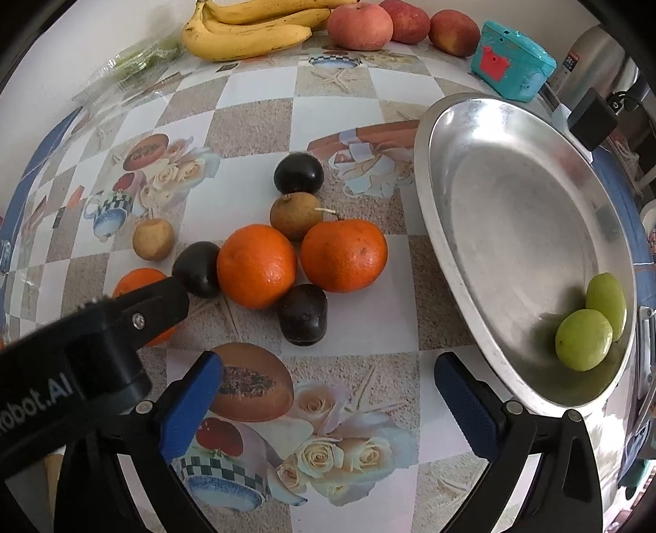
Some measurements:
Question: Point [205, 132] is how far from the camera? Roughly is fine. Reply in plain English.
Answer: Point [205, 132] is at a depth of 16 centimetres.

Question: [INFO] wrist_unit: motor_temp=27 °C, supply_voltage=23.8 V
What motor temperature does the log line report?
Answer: 27 °C

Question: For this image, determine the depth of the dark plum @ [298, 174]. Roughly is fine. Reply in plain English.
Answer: From the lens, the dark plum @ [298, 174] is about 12 centimetres away.

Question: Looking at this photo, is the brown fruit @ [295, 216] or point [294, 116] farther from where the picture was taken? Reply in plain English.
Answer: Between the brown fruit @ [295, 216] and point [294, 116], the greater distance from the camera belongs to point [294, 116].

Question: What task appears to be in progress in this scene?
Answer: A robotic gripper appears to be sorting fruit, placing some of it on a metal tray.

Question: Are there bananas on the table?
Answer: Yes, there are bananas at the far end of the table.

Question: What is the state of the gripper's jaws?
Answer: The gripper's jaws are open.

